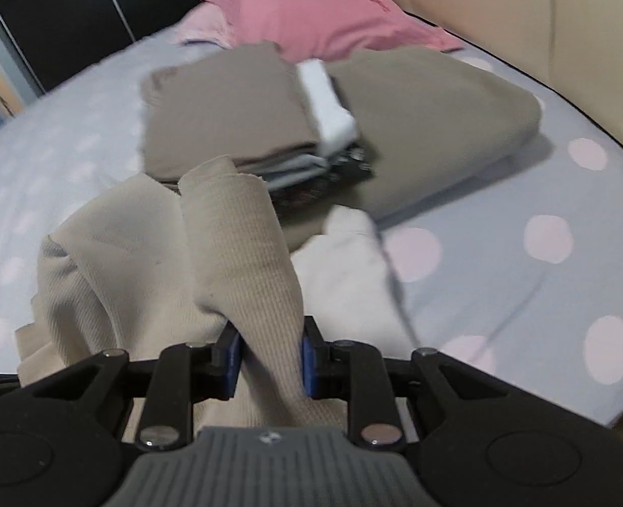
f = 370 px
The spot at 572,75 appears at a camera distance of 46 cm.
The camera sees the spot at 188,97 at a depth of 42 cm.
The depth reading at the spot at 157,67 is 101 cm.
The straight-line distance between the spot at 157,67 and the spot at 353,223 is 97 cm.
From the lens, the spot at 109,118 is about 86 cm away.
